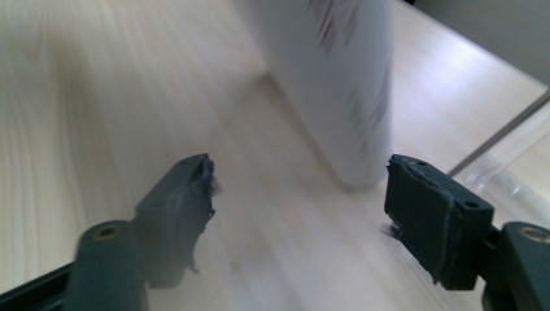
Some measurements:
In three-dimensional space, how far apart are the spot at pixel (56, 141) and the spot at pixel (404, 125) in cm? Roughly 28.1 cm.
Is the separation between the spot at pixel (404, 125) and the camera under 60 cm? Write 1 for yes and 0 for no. 1
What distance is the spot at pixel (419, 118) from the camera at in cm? Roughly 27.3 cm.
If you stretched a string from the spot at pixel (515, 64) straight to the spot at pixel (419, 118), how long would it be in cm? Roughly 128.2 cm.
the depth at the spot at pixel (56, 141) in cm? Roughly 19.3 cm.
